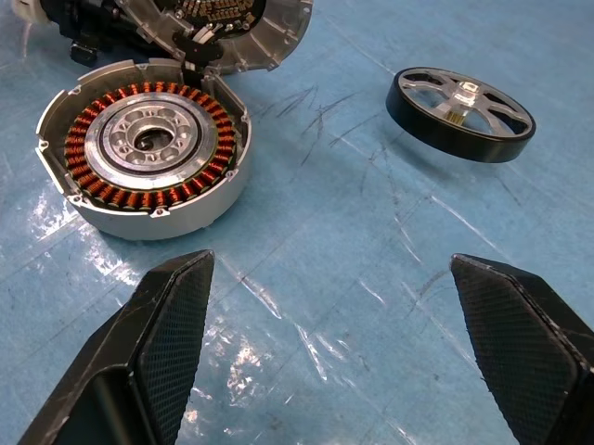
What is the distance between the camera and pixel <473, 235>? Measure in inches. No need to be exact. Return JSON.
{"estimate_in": 8}
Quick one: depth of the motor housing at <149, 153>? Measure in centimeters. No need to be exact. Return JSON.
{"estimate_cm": 17}
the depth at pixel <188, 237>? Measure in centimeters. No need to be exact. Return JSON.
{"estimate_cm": 18}
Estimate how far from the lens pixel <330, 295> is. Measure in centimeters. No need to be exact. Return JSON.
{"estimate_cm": 17}
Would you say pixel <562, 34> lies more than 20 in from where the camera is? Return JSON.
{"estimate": false}
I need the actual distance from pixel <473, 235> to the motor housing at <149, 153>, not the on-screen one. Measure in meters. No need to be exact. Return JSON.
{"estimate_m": 0.17}
